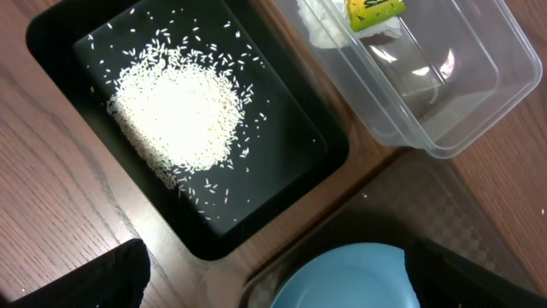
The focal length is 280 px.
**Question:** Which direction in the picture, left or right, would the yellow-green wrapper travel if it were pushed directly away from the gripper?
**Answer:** right

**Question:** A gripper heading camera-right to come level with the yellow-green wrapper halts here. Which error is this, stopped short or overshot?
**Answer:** stopped short

